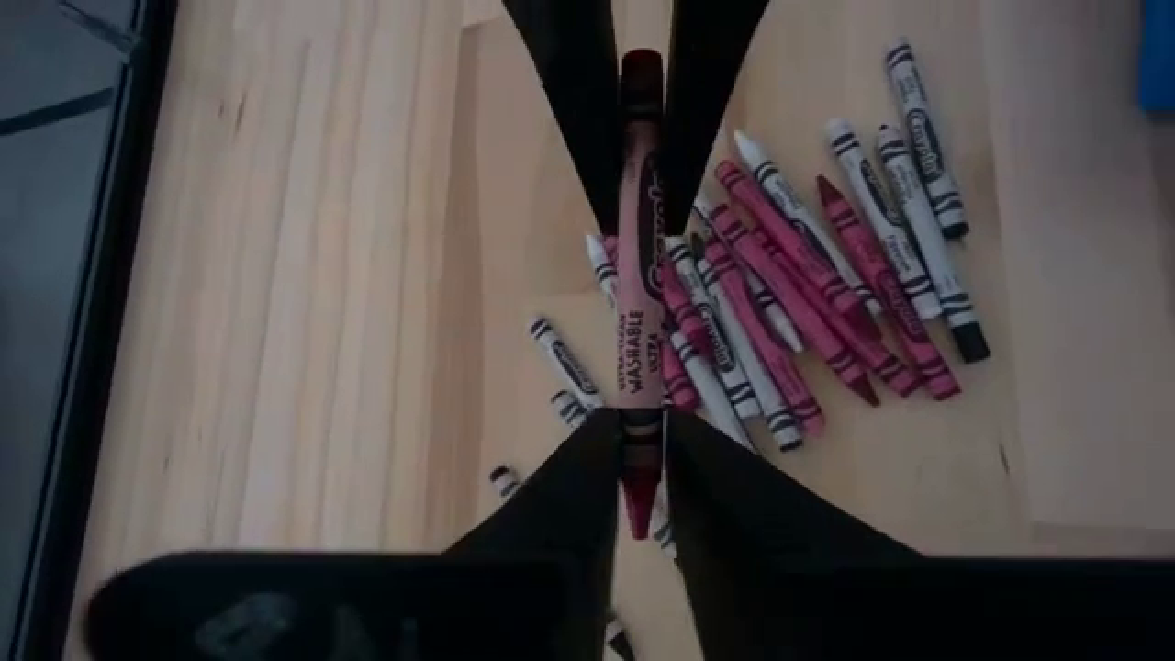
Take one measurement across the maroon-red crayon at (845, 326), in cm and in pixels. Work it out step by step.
True span ≈ 6.7 cm
Edge pixels: (771, 257), (913, 390)
Apparent span = √((913 − 771)² + (390 − 257)²) = 195 px
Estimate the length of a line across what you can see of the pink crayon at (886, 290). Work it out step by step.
True span ≈ 9.0 cm
Edge pixels: (821, 176), (947, 396)
Apparent span = √((947 − 821)² + (396 − 176)²) = 254 px
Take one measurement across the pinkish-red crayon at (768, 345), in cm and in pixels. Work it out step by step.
True span ≈ 8.1 cm
Edge pixels: (707, 241), (819, 432)
Apparent span = √((819 − 707)² + (432 − 241)²) = 221 px
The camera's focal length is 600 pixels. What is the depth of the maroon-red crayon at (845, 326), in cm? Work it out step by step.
Depth = focal length × true span ÷ apparent span = 600 × 6.7 ÷ 195 = 20.6 cm
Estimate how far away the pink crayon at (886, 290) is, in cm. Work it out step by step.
Depth = focal length × true span ÷ apparent span = 600 × 9.0 ÷ 254 = 21.3 cm
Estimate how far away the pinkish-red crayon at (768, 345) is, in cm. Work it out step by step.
Depth = focal length × true span ÷ apparent span = 600 × 8.1 ÷ 221 = 22.0 cm
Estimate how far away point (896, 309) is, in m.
0.203
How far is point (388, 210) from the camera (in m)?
0.310
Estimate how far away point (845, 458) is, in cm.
20.7
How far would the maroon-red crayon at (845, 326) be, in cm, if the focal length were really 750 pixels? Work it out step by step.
Depth = focal length × true span ÷ apparent span = 750 × 6.7 ÷ 195 = 25.8 cm
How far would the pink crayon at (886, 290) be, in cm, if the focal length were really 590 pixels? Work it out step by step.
Depth = focal length × true span ÷ apparent span = 590 × 9.0 ÷ 254 = 20.9 cm
